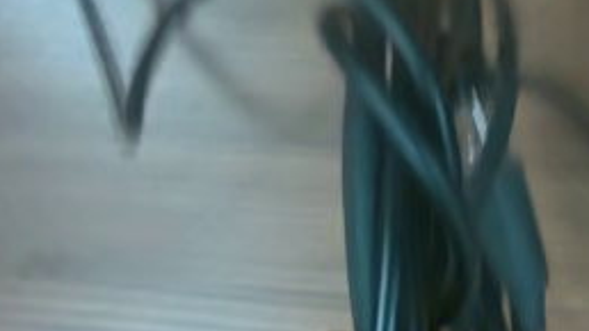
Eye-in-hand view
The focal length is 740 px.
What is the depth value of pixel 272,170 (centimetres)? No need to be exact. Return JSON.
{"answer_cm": 21}
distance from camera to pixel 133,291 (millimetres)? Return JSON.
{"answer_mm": 234}
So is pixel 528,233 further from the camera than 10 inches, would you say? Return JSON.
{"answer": false}
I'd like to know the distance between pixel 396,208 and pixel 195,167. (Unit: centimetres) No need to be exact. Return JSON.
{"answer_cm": 14}
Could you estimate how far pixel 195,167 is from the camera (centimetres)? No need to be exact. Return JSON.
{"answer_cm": 22}
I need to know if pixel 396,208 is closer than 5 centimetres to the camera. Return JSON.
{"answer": false}
